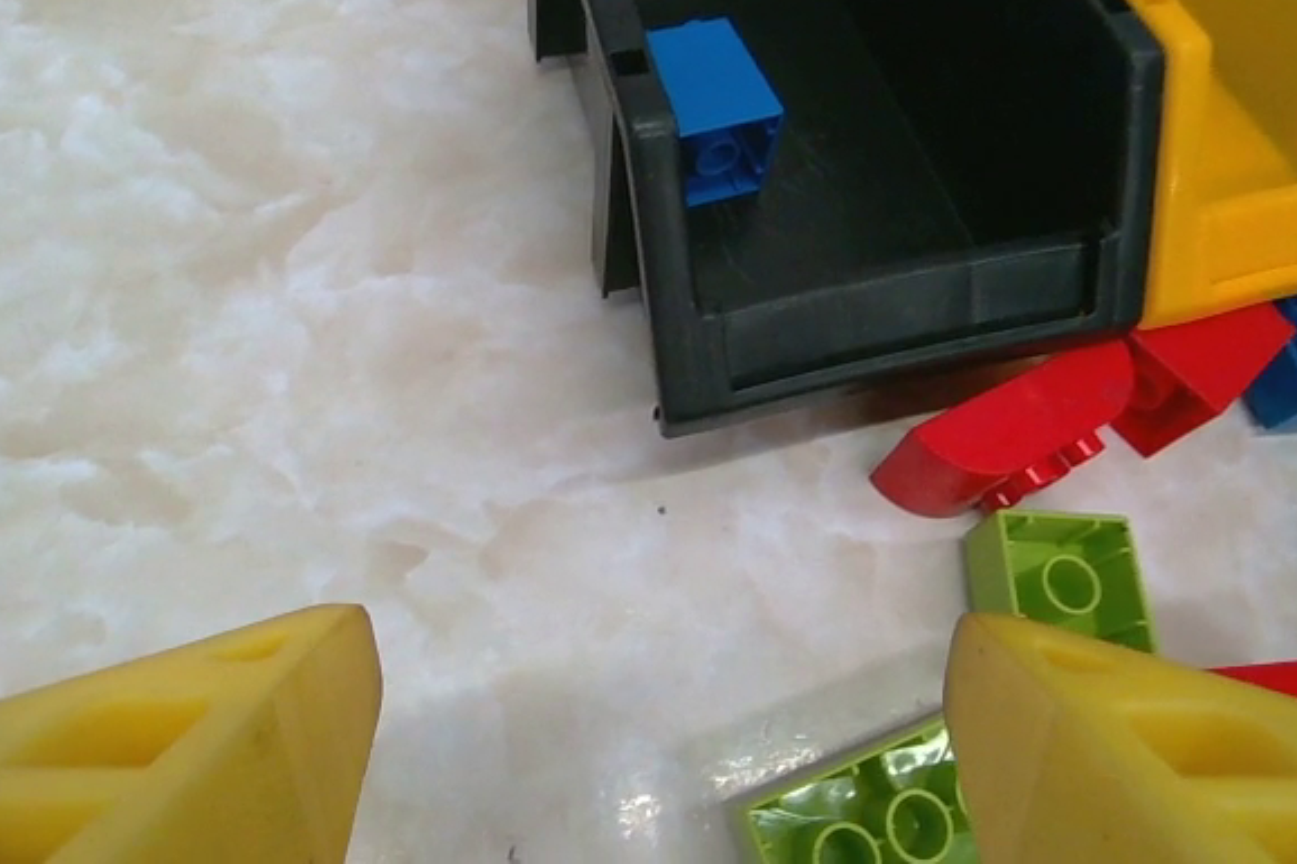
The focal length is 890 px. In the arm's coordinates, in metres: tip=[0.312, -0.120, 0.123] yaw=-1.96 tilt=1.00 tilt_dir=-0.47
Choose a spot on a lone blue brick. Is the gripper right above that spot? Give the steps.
Lone blue brick: pixel (712, 113)
Going straight down, the gripper lands at: (593, 758)
Offset right in the picture ≈ 0.021 m
Offset up in the picture ≈ 0.148 m
Picture right, in the arm's axes = (cos(yaw), sin(yaw)) = (cos(-1.96), sin(-1.96)) = (-0.379, -0.925)
Picture up, in the arm's axes = (-sin(yaw), cos(yaw)) = (0.925, -0.379)
Move = offset right * picture right + offset up * picture up = 0.021 * (-0.379, -0.925) + 0.148 * (0.925, -0.379) = (0.129, -0.076) m
Goal = tip + move = (0.312, -0.120) + (0.129, -0.076) = (0.441, -0.196) m
Distance to move = sqrt(0.129^2 + (-0.076)^2) = 0.150 m
Lined up (within 0.02 m)? 0.150 >= 0.02, so no
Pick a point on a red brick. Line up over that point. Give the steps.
Red brick: pixel (1008, 438)
Going straight down, the gripper lands at: (593, 758)
Offset right in the picture ≈ 0.089 m
Offset up in the picture ≈ 0.065 m
Picture right, in the arm's axes = (cos(yaw), sin(yaw)) = (cos(-1.96), sin(-1.96)) = (-0.379, -0.925)
Picture up, in the arm's axes = (-sin(yaw), cos(yaw)) = (0.925, -0.379)
Move = offset right * picture right + offset up * picture up = 0.089 * (-0.379, -0.925) + 0.065 * (0.925, -0.379) = (0.026, -0.107) m
Goal = tip + move = (0.312, -0.120) + (0.026, -0.107) = (0.338, -0.227) m
Distance to move = sqrt(0.026^2 + (-0.107)^2) = 0.110 m
Lined up before the move (within 0.02 m)? 0.110 >= 0.02, so no
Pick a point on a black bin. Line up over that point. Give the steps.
Black bin: pixel (896, 315)
Going straight down, the gripper lands at: (593, 758)
Offset right in the picture ≈ 0.060 m
Offset up in the picture ≈ 0.087 m
Picture right, in the arm's axes = (cos(yaw), sin(yaw)) = (cos(-1.96), sin(-1.96)) = (-0.379, -0.925)
Picture up, in the arm's axes = (-sin(yaw), cos(yaw)) = (0.925, -0.379)
Move = offset right * picture right + offset up * picture up = 0.060 * (-0.379, -0.925) + 0.087 * (0.925, -0.379) = (0.058, -0.088) m
Goal = tip + move = (0.312, -0.120) + (0.058, -0.088) = (0.370, -0.208) m
Distance to move = sqrt(0.058^2 + (-0.088)^2) = 0.105 m
Lined up before the move (within 0.02 m)? 0.105 >= 0.02, so no
